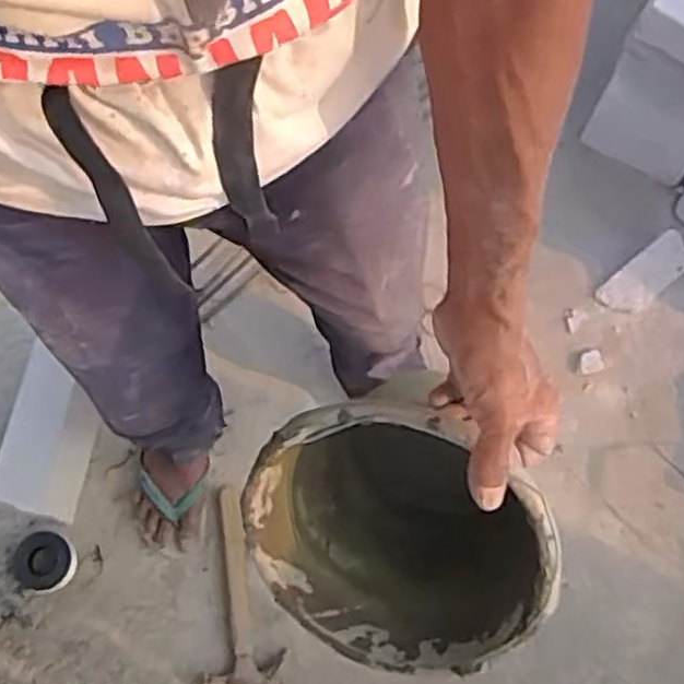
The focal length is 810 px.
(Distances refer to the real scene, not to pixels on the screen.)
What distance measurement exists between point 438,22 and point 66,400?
948 millimetres

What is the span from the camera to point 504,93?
0.41 meters

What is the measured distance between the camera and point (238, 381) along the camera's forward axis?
1.29 meters

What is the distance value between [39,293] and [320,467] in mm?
299

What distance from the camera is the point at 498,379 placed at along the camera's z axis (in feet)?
1.69

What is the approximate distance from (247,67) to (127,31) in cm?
6.9

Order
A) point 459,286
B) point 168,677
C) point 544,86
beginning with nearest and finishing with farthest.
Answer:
point 544,86 < point 459,286 < point 168,677

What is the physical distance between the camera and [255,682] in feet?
3.85

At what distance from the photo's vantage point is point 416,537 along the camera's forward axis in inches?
31.06

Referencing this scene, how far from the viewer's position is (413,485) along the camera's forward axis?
0.81 m

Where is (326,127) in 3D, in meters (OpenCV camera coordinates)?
(-0.010, -0.128, 0.483)

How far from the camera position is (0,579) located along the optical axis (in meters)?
1.21

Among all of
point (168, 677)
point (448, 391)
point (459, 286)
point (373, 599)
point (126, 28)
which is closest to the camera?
point (126, 28)

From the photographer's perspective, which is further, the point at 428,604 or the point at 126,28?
the point at 428,604

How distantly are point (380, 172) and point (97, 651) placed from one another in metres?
0.91

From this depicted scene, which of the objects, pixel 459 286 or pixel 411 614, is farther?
pixel 411 614

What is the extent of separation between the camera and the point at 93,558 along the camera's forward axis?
4.067 feet

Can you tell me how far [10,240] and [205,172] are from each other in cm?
22.3

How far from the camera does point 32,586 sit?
3.978 ft

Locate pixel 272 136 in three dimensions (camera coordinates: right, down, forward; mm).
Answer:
(-38, -112, 439)

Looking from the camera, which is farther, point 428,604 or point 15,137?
point 428,604

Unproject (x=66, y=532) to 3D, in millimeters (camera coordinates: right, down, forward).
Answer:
(-430, 296, 1248)

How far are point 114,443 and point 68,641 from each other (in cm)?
30.2
